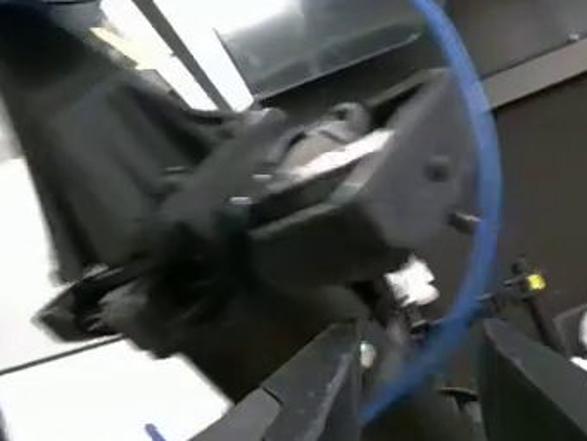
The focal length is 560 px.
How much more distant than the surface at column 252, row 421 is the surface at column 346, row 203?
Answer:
3.4cm
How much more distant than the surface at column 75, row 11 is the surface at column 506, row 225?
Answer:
296.0cm
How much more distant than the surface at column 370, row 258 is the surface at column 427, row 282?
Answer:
299.3cm
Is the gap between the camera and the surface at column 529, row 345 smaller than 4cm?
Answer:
No
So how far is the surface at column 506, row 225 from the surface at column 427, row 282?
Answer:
57.7cm
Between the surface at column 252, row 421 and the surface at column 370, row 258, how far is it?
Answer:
4.5cm
